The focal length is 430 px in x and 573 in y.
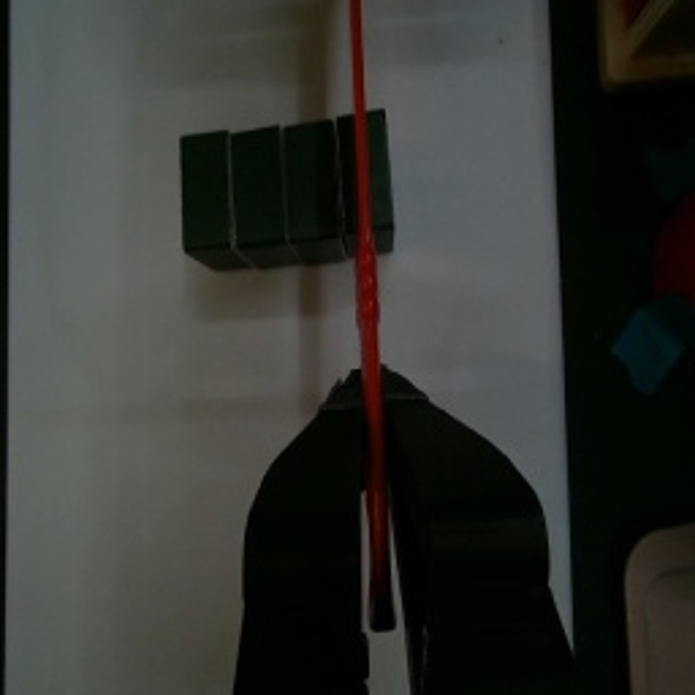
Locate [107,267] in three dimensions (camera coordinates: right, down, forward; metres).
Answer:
(-0.119, -0.030, 0.205)

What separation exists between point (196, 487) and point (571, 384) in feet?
0.58

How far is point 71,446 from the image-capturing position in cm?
20.5

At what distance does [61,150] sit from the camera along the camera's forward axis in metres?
0.21

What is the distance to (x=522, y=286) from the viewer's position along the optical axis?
0.19 metres

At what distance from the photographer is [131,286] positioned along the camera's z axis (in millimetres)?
205

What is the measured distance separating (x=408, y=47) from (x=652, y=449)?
0.18 metres

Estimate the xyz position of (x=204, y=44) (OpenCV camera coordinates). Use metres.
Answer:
(-0.071, -0.111, 0.204)

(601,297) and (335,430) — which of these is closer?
(335,430)

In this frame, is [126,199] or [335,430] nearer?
[335,430]

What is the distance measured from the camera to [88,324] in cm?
20.6

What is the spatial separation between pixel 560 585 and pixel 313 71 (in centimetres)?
21.1

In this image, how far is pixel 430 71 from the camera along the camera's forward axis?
197mm

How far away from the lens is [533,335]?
0.19 m

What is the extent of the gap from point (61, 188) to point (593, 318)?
0.26 metres

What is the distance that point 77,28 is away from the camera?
0.684ft

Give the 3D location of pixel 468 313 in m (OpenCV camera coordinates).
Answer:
(0.054, -0.012, 0.195)

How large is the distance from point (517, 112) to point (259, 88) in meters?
0.12

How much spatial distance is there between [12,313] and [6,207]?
39 mm

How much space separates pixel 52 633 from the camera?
0.670 ft

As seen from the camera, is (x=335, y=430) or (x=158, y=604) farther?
(x=158, y=604)
